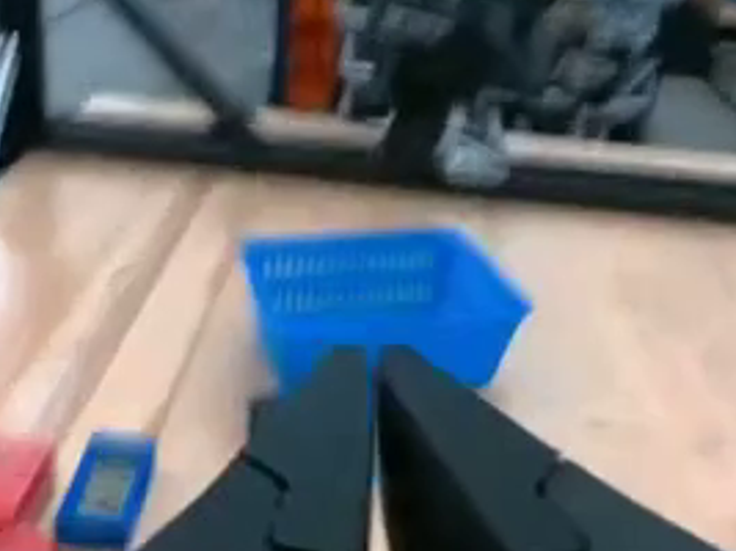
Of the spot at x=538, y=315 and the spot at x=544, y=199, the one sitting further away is the spot at x=544, y=199.
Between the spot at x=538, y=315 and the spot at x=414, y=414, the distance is 56.6 centimeters.
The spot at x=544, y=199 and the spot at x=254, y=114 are 28.0 centimeters apart.
